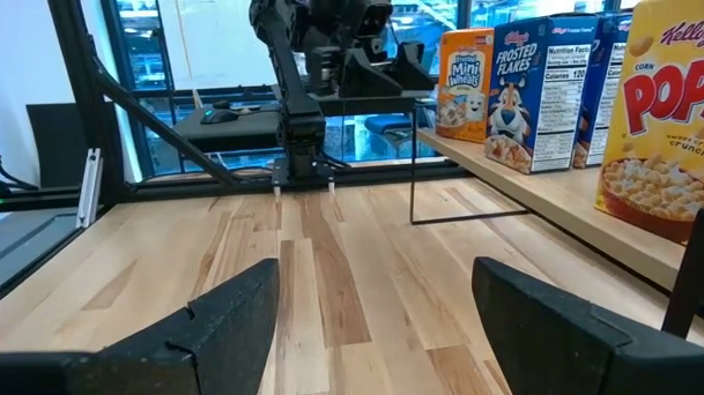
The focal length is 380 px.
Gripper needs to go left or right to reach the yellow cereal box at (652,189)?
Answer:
Right.
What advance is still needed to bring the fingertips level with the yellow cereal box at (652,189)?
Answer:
Approximately 9.9 centimeters.
